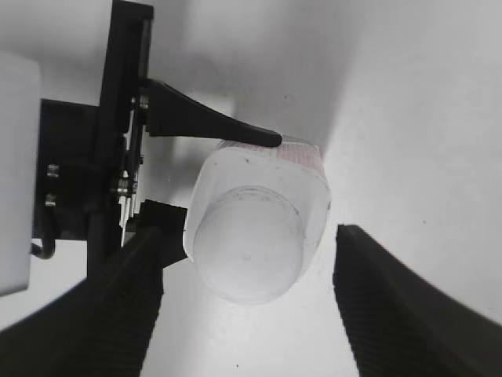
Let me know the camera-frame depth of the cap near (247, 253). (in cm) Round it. About 13 cm
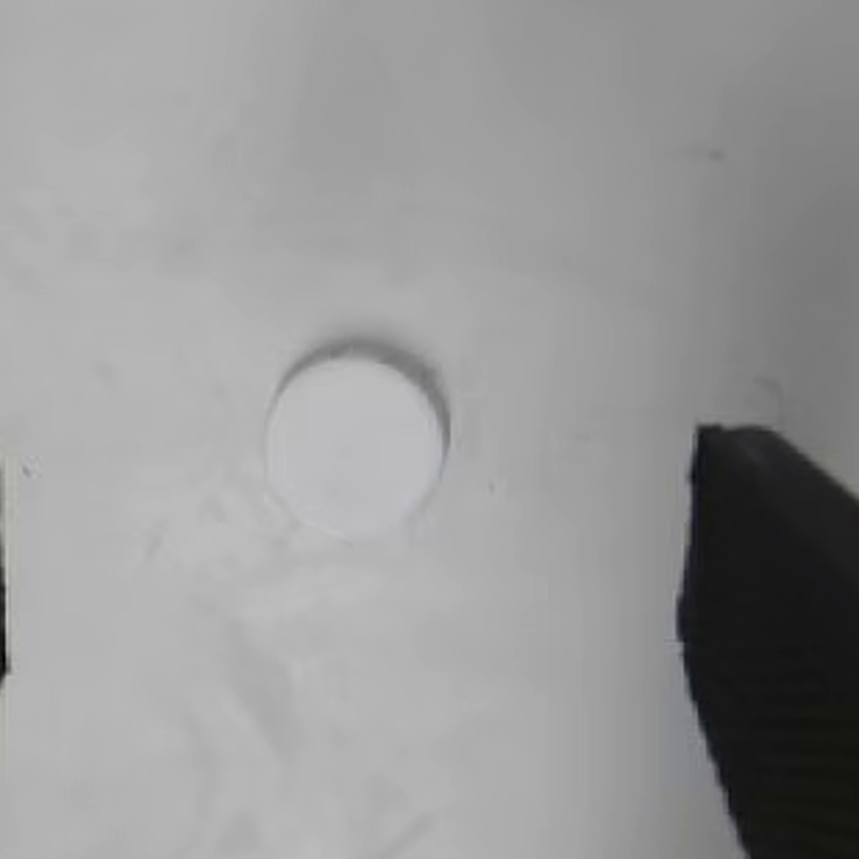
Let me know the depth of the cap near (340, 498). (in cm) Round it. About 30 cm
